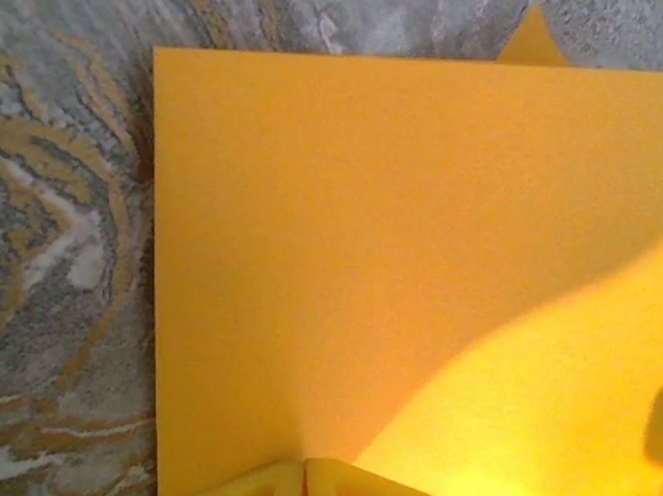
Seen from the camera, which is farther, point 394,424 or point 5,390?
point 394,424

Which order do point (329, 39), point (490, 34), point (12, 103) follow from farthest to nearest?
1. point (490, 34)
2. point (329, 39)
3. point (12, 103)

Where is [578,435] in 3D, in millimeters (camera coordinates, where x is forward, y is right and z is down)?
(107, 41, 31)

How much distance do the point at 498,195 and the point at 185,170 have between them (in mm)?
42

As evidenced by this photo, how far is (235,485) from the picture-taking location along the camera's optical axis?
0.079m

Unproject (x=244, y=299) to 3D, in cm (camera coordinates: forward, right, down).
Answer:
(7.3, -1.0, 0.6)

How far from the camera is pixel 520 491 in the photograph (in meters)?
0.106

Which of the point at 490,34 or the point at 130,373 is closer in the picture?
the point at 130,373

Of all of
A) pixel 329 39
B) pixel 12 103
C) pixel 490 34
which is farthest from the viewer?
pixel 490 34

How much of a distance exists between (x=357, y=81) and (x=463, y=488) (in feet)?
0.215

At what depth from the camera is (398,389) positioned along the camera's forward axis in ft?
0.288

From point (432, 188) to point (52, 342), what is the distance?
48mm

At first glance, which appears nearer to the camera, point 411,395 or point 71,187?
point 71,187

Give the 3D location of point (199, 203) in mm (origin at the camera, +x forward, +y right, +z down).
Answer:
(67, -14, -5)

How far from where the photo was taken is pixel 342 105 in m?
0.071

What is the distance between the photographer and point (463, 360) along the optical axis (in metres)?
0.091

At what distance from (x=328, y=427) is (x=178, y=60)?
0.050 m

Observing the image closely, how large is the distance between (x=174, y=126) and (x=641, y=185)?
6.8cm

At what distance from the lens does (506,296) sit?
0.296 ft

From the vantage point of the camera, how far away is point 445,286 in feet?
0.281

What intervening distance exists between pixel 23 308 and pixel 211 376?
23mm

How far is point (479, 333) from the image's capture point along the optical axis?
9.1cm

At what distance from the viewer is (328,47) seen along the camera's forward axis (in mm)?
78
